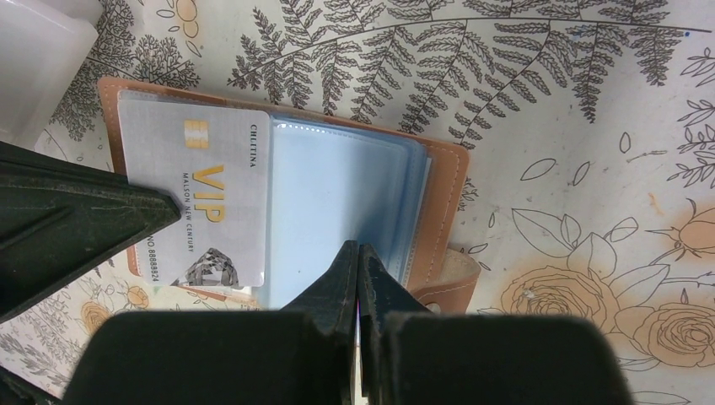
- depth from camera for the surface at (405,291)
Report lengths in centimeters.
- 9.2 centimeters
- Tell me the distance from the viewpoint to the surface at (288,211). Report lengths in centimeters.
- 15.4 centimeters
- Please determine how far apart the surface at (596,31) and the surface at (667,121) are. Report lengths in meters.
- 0.035 meters
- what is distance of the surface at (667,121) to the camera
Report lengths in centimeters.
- 10.9 centimeters
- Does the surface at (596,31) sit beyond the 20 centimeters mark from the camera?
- No
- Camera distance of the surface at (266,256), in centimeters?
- 16.6 centimeters
